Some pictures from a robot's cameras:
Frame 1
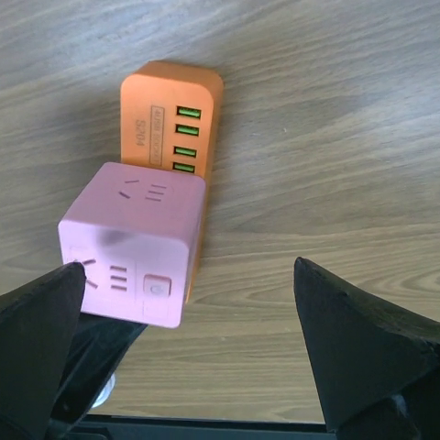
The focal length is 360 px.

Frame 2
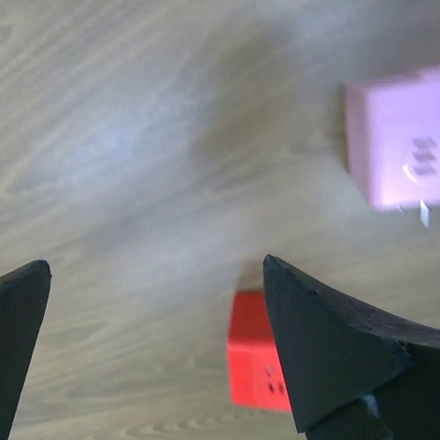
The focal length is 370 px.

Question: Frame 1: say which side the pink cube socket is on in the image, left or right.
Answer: Left.

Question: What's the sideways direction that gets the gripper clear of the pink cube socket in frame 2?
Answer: Left.

